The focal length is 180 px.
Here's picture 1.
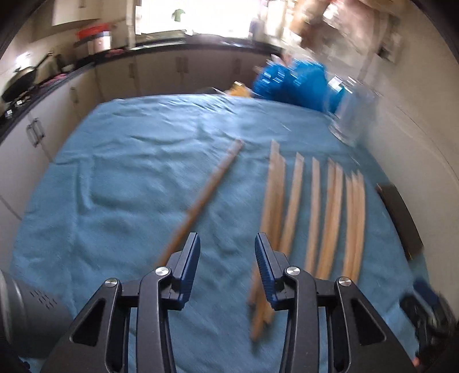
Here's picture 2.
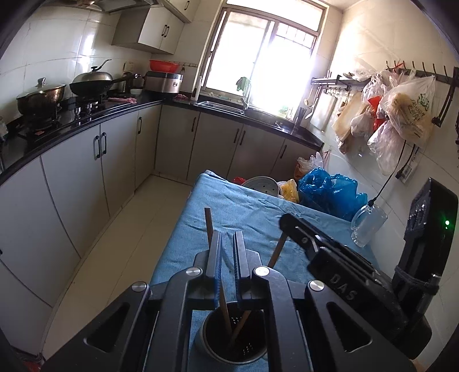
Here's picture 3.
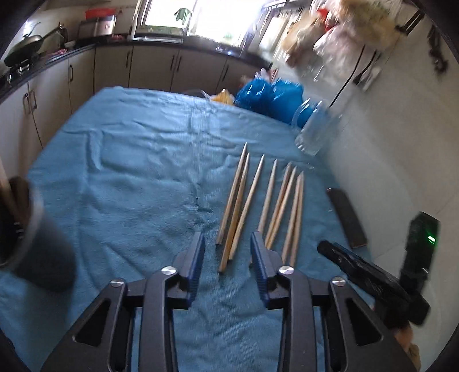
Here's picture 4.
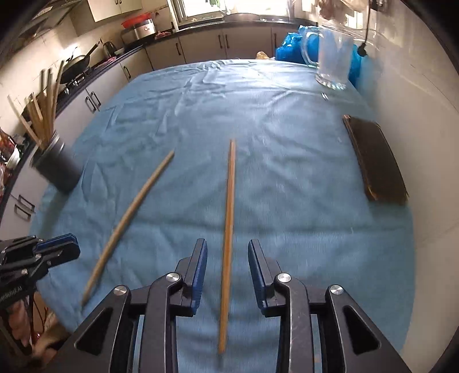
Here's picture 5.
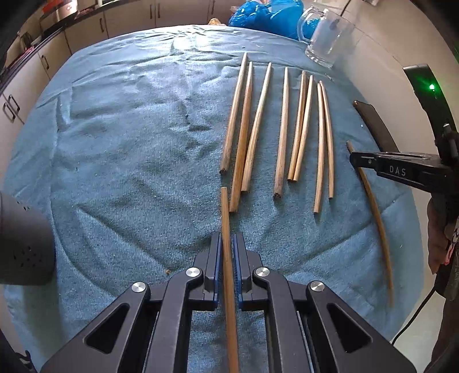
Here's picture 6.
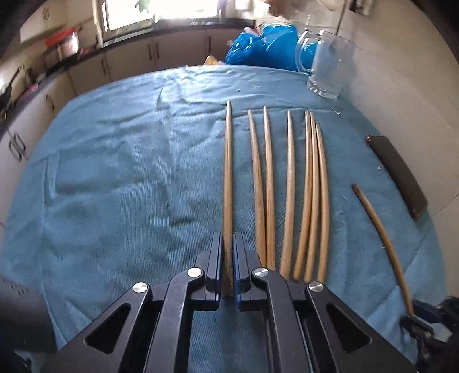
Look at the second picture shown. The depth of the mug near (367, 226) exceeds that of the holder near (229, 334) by 0.319 m.
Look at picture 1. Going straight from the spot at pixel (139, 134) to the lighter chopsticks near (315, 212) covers 0.290 m.
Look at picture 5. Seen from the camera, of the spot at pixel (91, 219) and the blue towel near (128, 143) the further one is the blue towel near (128, 143).
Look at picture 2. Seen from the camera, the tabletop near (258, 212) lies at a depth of 0.503 m.
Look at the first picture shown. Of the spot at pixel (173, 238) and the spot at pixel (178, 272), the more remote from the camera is the spot at pixel (173, 238).
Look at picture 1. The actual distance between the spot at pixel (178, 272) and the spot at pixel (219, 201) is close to 0.122 m.
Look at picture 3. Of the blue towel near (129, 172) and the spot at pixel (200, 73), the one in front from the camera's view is the blue towel near (129, 172).
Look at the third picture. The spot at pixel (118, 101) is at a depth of 0.331 m.
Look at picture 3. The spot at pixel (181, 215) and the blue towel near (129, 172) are 0.106 m apart.
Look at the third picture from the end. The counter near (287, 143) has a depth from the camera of 0.218 m.
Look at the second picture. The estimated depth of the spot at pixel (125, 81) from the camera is 1.166 m.
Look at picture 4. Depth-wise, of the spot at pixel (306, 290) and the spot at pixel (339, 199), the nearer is the spot at pixel (306, 290).
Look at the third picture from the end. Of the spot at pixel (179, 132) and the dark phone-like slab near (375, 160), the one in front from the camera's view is the dark phone-like slab near (375, 160).
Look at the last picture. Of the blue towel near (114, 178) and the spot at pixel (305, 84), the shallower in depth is the blue towel near (114, 178).
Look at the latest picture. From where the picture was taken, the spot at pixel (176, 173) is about 0.162 m away.
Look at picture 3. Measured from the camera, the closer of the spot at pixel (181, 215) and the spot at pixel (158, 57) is the spot at pixel (181, 215).
